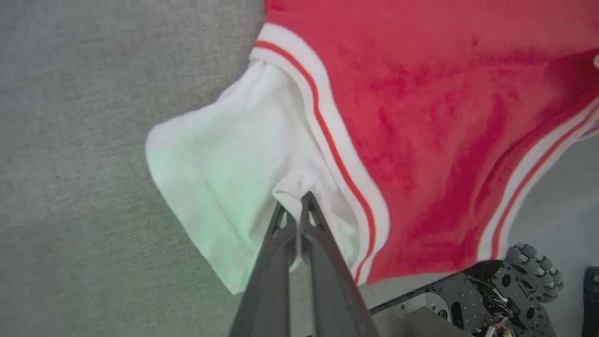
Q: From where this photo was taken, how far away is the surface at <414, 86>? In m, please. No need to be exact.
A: 0.14 meters
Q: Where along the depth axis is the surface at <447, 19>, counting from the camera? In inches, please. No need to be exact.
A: 5 inches
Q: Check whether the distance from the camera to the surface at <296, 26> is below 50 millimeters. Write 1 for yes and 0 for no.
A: 0
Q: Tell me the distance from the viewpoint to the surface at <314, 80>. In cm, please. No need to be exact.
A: 12 centimeters
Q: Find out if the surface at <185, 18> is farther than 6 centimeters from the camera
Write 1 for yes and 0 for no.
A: 1
